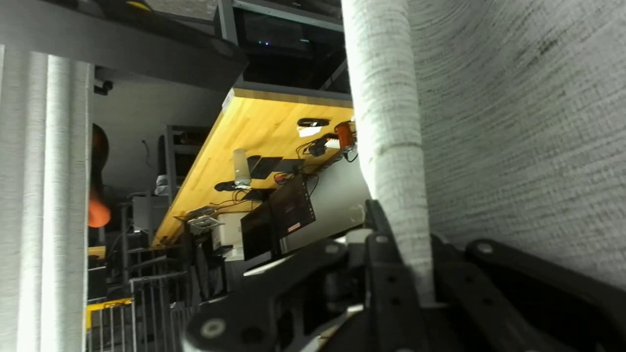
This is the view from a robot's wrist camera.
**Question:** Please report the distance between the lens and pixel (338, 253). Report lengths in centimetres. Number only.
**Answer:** 11.9

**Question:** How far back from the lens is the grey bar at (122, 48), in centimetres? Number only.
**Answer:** 21.7

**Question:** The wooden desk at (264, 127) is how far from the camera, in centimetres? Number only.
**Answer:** 179.9

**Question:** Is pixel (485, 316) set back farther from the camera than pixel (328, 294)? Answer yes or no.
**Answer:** no

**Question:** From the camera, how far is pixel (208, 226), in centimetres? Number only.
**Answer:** 311.5

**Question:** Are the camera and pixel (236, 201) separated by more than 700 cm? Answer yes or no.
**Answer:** no

